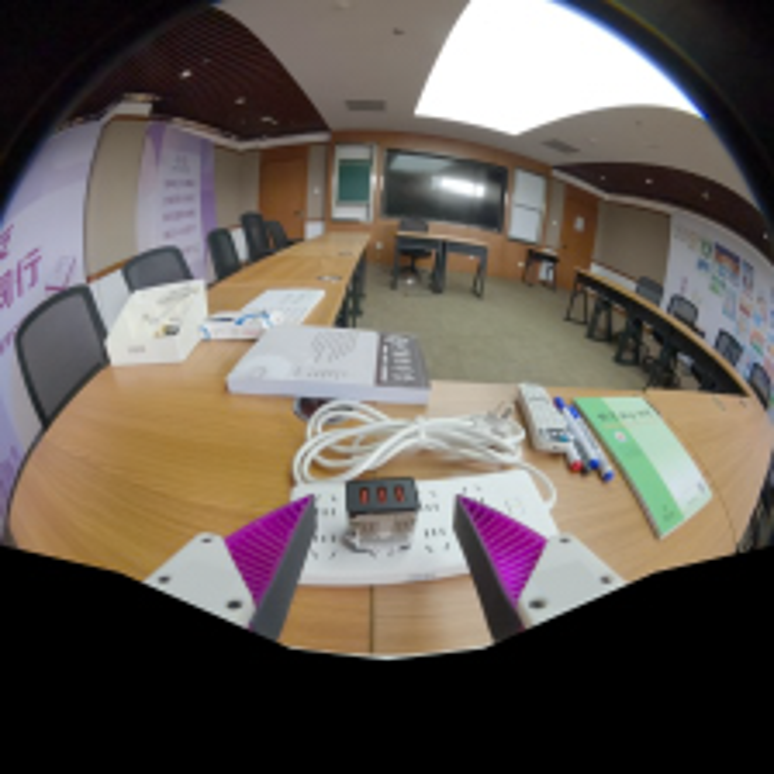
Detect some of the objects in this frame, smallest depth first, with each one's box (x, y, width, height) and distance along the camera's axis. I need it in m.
white power strip: [290, 470, 270, 114], 0.195 m
marker pen: [570, 404, 45, 80], 0.285 m
white remote control: [518, 384, 52, 69], 0.332 m
marker pen: [553, 397, 45, 73], 0.334 m
thick gray book: [228, 325, 204, 79], 0.432 m
white box: [107, 280, 100, 86], 0.445 m
black mesh chair: [121, 245, 73, 45], 1.037 m
black mesh chair: [207, 228, 35, 52], 1.564 m
black mesh chair: [242, 211, 34, 52], 2.103 m
black mesh chair: [266, 221, 38, 31], 2.767 m
wooden door: [259, 145, 49, 93], 4.234 m
black flat screen: [384, 149, 124, 83], 4.466 m
wooden door: [556, 183, 42, 107], 4.510 m

